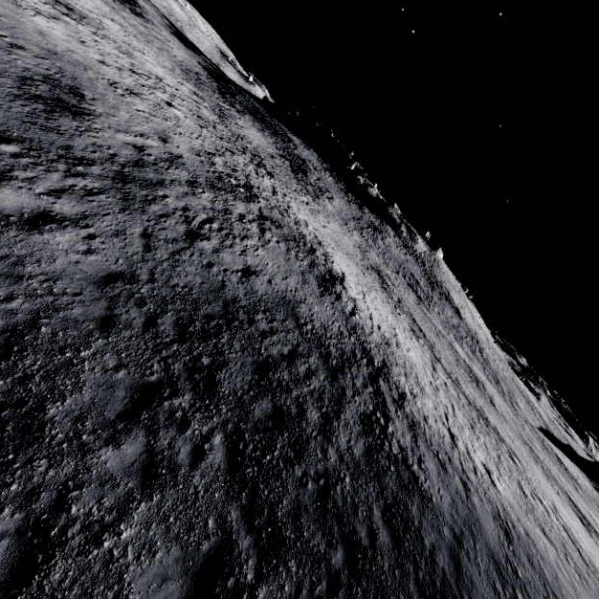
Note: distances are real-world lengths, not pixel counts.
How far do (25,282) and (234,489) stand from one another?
7.50 meters

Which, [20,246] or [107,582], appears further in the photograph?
[20,246]

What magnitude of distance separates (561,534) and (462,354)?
3275 centimetres

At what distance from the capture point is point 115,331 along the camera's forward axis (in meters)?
8.55

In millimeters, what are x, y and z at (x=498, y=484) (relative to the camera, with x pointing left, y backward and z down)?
(-11533, -17852, 10740)

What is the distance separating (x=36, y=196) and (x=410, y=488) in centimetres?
1659

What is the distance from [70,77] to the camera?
15.6 m

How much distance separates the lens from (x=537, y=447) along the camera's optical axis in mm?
43508

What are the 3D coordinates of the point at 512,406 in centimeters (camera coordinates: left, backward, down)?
(-3669, -5282, 1835)

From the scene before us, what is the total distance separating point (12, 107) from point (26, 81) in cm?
263

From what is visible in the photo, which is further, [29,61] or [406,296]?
[406,296]

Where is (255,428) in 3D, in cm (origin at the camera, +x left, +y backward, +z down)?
(132, -931, 389)

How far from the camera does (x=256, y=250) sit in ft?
56.9

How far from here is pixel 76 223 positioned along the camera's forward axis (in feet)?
33.2

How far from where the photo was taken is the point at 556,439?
64.2m

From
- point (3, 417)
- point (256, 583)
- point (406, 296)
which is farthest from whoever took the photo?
point (406, 296)

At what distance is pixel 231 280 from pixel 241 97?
2889 inches

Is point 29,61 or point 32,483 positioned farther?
point 29,61

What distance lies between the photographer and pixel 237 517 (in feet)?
24.0

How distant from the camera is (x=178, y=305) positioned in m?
10.7

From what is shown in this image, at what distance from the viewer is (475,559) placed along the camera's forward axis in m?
11.3

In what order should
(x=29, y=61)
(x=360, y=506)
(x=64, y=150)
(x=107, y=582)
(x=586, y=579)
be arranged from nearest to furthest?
(x=107, y=582), (x=360, y=506), (x=64, y=150), (x=29, y=61), (x=586, y=579)

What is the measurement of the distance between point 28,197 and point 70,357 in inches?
232
